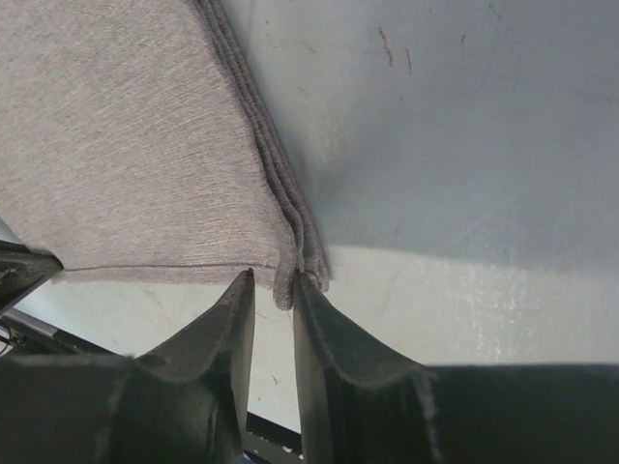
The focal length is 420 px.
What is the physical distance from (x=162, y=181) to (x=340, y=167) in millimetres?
87

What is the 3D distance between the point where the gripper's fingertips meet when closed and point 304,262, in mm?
16

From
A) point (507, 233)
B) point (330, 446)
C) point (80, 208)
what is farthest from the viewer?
point (80, 208)

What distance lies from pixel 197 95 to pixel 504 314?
125mm

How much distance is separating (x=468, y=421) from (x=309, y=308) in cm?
7.6

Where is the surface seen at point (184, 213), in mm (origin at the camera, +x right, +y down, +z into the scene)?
(-57, -9, 185)

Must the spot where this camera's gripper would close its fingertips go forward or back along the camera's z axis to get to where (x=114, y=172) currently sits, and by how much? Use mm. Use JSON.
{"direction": "forward", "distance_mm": 46}

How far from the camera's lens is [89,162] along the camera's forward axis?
0.201m

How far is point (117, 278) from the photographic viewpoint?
0.262 metres

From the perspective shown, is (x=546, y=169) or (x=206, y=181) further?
(x=206, y=181)

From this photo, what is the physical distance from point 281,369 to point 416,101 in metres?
0.174

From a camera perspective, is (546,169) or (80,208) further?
(80,208)

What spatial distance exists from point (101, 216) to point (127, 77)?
0.324ft

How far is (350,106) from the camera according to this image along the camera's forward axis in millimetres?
121

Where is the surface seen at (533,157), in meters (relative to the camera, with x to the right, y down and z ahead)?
(0.055, -0.018, 0.106)

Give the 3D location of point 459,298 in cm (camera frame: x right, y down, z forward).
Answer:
(5.0, 2.2, 14.4)

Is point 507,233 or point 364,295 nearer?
point 507,233

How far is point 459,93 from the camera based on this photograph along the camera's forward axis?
0.346 ft

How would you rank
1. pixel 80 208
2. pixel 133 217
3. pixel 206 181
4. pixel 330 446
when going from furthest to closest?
pixel 80 208 → pixel 133 217 → pixel 206 181 → pixel 330 446

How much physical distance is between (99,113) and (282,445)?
0.254 metres

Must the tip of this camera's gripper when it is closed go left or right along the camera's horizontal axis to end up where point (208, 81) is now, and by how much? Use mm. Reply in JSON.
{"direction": "left", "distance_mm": 20}

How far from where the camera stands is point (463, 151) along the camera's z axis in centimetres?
11.4

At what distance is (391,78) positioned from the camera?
0.111m

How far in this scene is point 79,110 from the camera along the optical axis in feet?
0.594

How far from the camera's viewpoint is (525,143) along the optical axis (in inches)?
4.14

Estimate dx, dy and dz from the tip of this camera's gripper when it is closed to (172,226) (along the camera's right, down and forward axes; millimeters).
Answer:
(-52, -20, 47)

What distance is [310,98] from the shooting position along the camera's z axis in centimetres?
12.5
